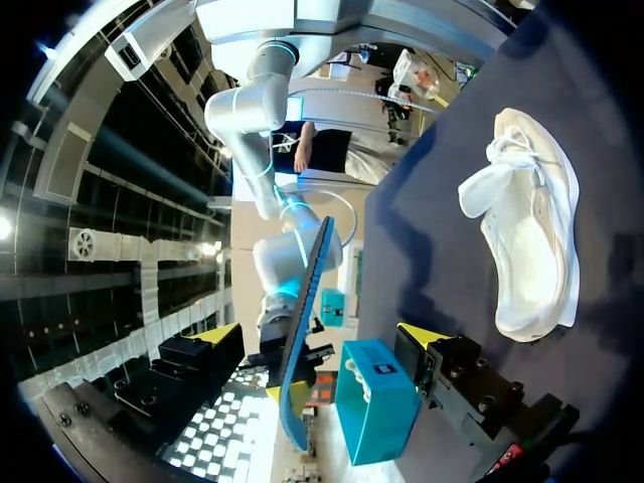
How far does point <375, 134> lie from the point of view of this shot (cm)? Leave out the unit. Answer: 227.2
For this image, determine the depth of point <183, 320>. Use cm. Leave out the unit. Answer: 459.8
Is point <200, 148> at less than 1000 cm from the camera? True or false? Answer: True.
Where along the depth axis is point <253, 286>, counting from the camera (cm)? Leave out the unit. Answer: 231.2
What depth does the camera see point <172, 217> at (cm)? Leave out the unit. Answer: 419.6
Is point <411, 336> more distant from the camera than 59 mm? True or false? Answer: True.
